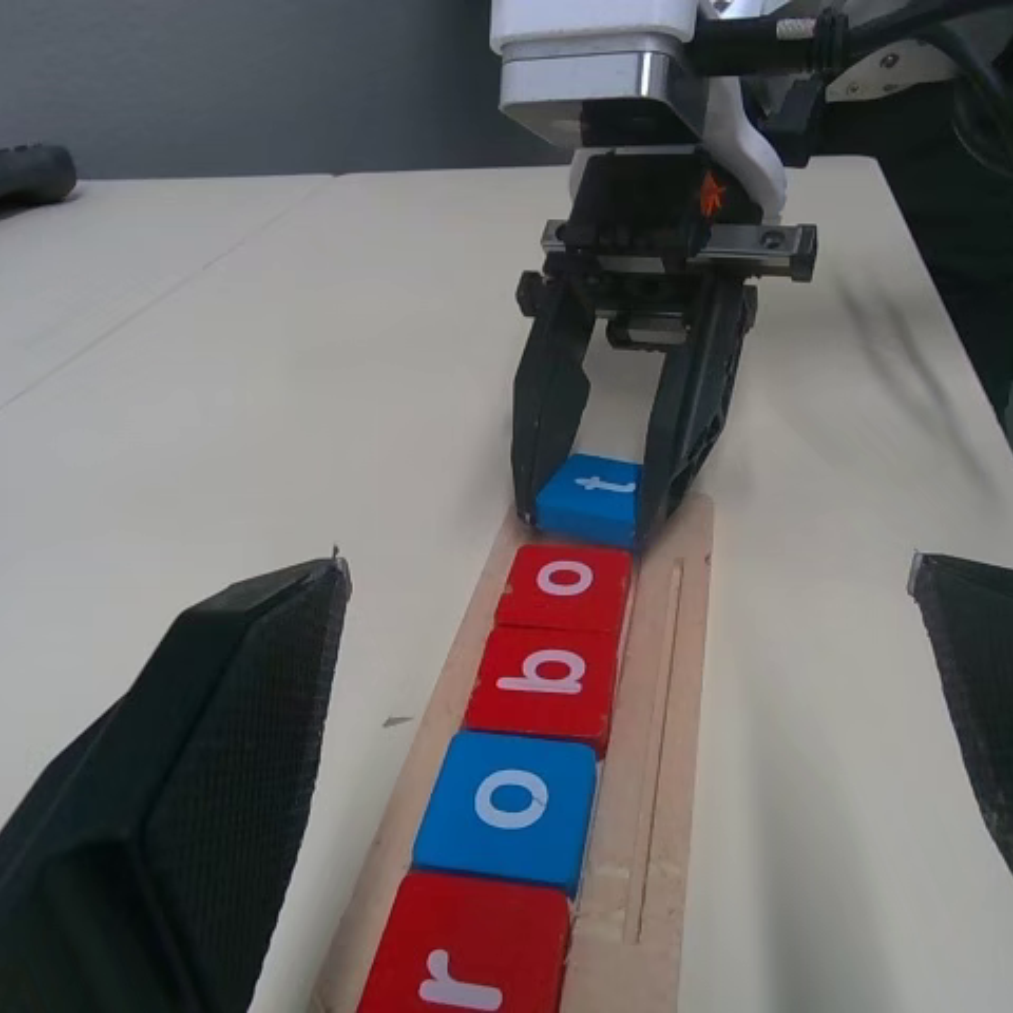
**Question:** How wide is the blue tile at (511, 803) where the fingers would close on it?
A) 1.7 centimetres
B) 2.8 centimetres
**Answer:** B) 2.8 centimetres

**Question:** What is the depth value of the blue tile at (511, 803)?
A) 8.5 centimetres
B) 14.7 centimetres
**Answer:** B) 14.7 centimetres

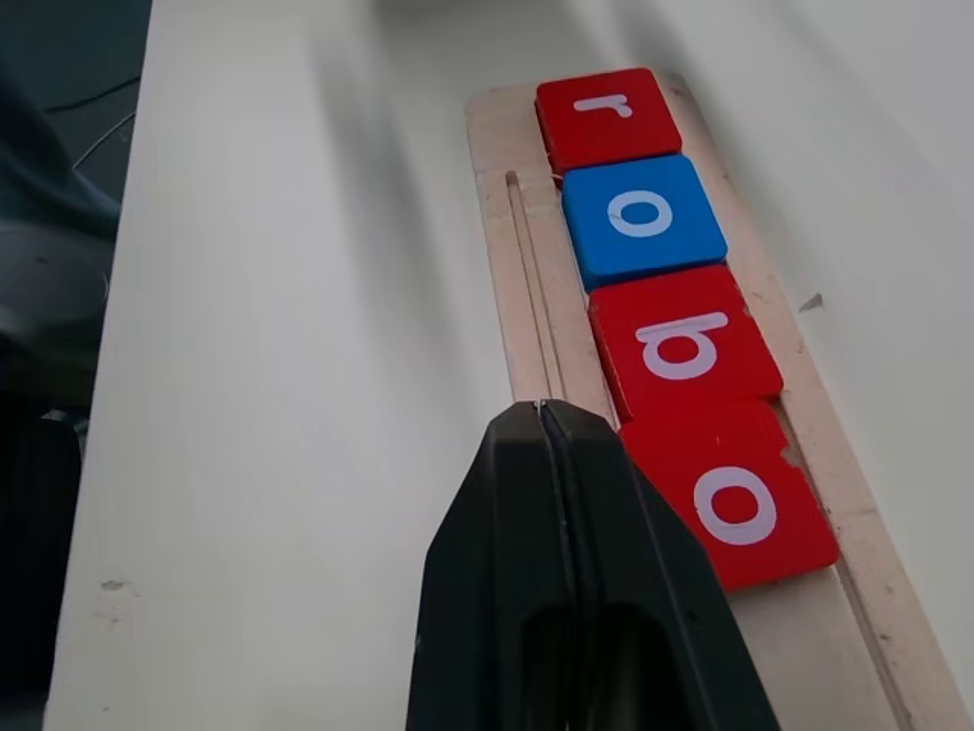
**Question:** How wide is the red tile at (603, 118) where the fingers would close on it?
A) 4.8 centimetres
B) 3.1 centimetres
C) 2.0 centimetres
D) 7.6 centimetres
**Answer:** B) 3.1 centimetres

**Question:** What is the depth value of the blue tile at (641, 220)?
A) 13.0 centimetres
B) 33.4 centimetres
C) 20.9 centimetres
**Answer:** A) 13.0 centimetres

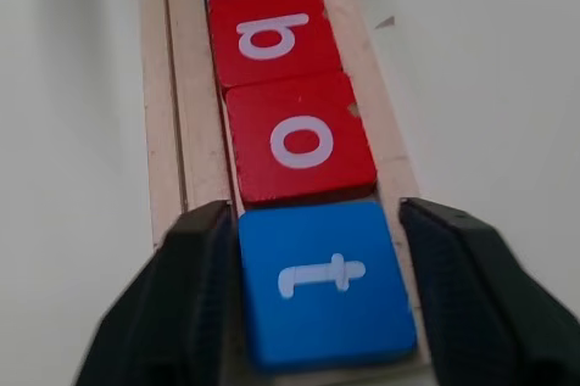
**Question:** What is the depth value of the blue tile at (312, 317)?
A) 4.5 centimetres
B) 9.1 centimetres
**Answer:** B) 9.1 centimetres

